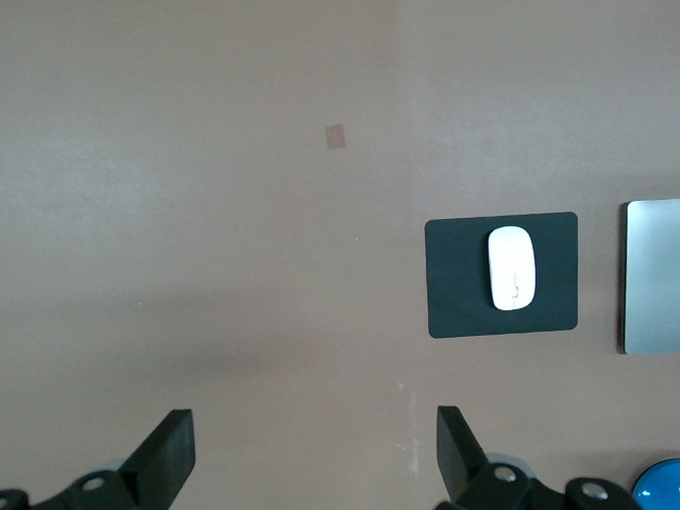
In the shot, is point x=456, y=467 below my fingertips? Yes
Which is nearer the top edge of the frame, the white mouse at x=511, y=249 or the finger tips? The white mouse at x=511, y=249
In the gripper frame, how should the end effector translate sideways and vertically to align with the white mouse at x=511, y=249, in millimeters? Right 229 millimeters, up 43 millimeters
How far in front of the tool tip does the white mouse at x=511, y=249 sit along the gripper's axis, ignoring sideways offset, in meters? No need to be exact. Roughly 0.38 meters
